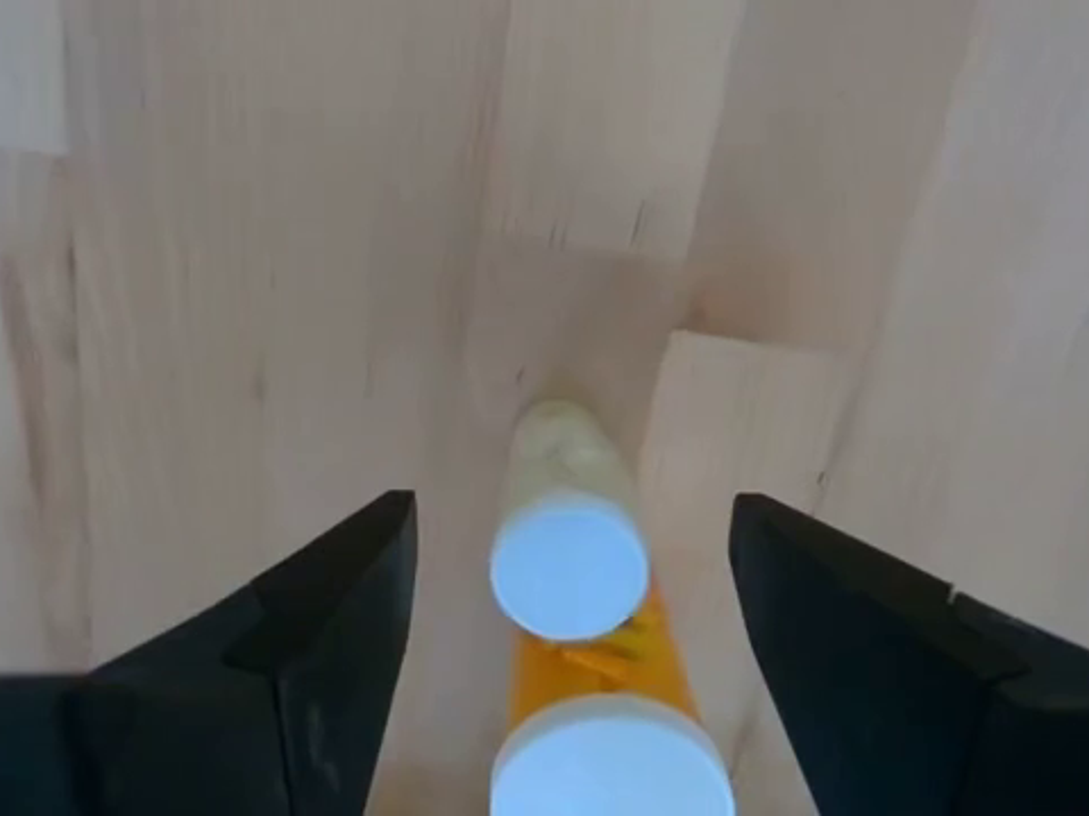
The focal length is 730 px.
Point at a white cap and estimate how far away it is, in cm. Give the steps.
Pixel: (609, 755)
Opposite edges: (500, 754), (715, 754)
Size in the image = 715 - 500 = 215 px
Physical size ≈ 3.8 cm
Distance from the camera = focal length · physical size / size in the image = 730 · 3.8 / 215 = 12.9 cm
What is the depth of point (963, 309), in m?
0.165
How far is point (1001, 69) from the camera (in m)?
0.150
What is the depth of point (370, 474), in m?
0.184
